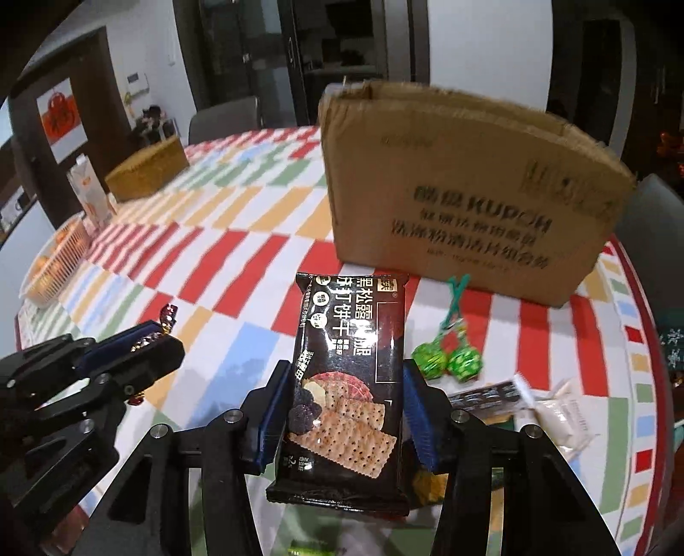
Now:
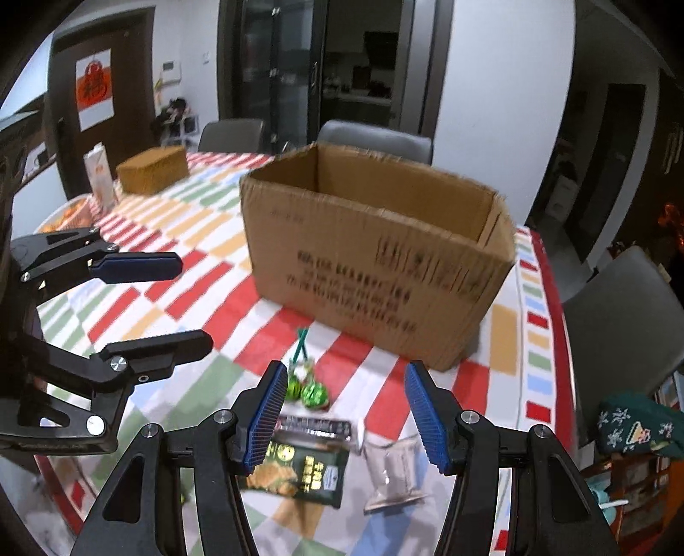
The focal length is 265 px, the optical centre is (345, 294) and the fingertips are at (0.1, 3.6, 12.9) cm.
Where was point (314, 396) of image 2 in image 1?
[471, 364]
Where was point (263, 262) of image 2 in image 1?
[353, 215]
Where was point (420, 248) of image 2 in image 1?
[568, 168]
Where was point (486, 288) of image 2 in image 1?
[616, 207]
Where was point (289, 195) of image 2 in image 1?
[410, 112]
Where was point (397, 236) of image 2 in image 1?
[548, 156]
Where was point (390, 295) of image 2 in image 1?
[529, 227]
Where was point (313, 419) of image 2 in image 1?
[478, 390]
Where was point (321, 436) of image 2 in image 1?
[489, 407]
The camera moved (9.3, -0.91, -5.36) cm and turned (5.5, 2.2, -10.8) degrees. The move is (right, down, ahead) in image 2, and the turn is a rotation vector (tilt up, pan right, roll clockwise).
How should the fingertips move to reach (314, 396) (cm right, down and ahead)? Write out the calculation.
Same point in image 1: (471, 364)
Lens distortion: too large to triangulate
Estimated depth ≈ 21.0 cm
Right of the camera ≈ -2.7 cm
Down from the camera ≈ 8.6 cm
From the fingertips = (right, down, depth) − fingertips = (-2.7, 8.6, 21.0) − (0.1, 3.6, 12.9) = (-2.8, 5.0, 8.1) cm
If I closed now, would that point be between the fingertips? no
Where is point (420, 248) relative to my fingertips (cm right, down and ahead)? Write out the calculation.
Same point in image 1: (568, 168)
Lens distortion: too large to triangulate
Estimated depth ≈ 16.9 cm
Right of the camera ≈ 5.0 cm
Down from the camera ≈ -3.1 cm
From the fingertips = (right, down, depth) − fingertips = (5.0, -3.1, 16.9) − (0.1, 3.6, 12.9) = (4.9, -6.7, 4.0) cm
If I closed now, would that point be between the fingertips? no
